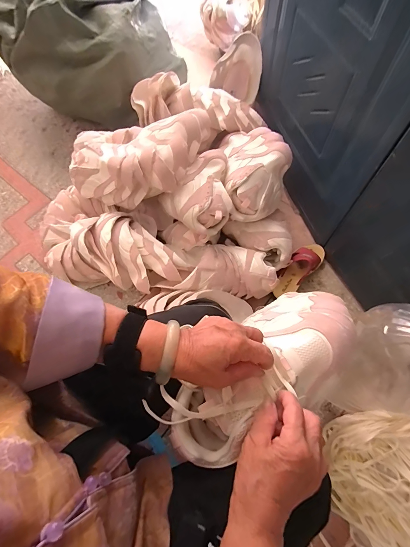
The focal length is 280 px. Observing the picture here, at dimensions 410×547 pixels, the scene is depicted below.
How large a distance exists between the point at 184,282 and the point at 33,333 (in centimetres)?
50.1

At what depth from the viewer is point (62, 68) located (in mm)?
881

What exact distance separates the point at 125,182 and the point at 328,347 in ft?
2.023

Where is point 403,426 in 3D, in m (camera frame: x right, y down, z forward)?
(0.377, 0.290, 0.535)

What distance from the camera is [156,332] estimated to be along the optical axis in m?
0.287

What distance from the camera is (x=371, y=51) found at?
0.526 metres

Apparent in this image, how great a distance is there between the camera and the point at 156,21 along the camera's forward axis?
1.028 meters

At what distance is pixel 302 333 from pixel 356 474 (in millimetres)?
364

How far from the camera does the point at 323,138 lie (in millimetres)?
755

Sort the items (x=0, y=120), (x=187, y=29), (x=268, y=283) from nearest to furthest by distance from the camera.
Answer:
1. (x=268, y=283)
2. (x=0, y=120)
3. (x=187, y=29)

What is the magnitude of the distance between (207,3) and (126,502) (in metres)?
1.642

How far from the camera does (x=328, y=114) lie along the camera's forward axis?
701 mm

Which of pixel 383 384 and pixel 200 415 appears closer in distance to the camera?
pixel 200 415

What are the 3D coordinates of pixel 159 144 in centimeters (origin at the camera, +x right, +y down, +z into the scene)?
(-11.5, -32.6, 71.6)

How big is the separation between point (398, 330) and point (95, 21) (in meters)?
1.123

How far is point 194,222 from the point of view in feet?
2.460

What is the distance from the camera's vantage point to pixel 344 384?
751 millimetres

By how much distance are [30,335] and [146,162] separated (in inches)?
21.27

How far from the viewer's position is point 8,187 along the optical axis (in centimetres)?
106.6

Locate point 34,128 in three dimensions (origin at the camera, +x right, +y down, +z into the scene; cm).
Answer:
(-72.0, -61.3, 120.3)

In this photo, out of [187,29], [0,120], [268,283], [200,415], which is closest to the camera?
[200,415]

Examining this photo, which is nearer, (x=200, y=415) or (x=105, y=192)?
(x=200, y=415)

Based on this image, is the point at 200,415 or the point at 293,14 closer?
the point at 200,415
